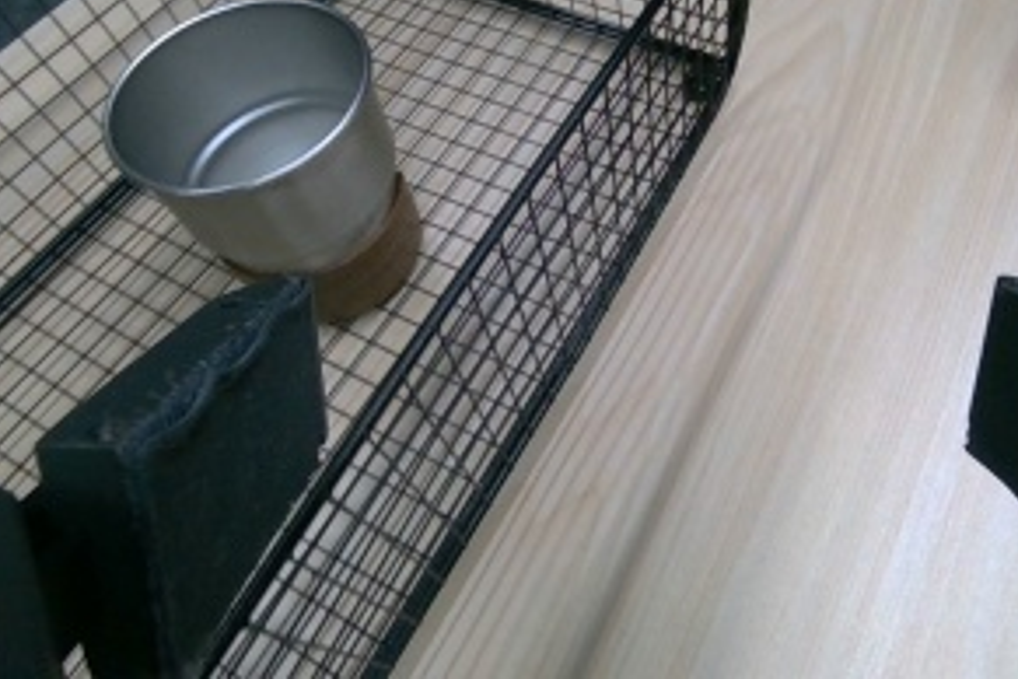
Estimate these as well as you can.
From the image, the width of the metal cup at pixel (250, 131) is estimated at 79 mm.
The distance from the camera to the metal cup at pixel (250, 131) is 271 mm.
